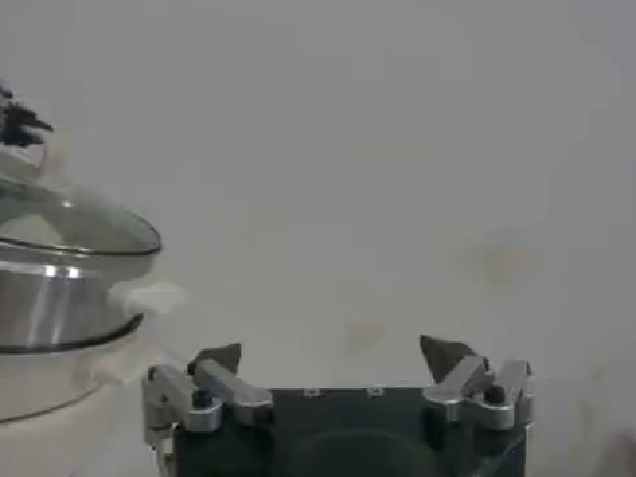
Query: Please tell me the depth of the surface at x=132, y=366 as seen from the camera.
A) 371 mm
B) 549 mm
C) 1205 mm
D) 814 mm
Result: A)
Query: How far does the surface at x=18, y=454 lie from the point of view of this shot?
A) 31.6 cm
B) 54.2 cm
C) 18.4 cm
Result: A)
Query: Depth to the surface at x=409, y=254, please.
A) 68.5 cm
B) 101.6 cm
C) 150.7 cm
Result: A)
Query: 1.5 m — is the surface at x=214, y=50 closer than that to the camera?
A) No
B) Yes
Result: B)
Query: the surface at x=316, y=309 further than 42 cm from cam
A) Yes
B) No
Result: A)
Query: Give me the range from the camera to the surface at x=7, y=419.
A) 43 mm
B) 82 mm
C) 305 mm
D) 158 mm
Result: C)
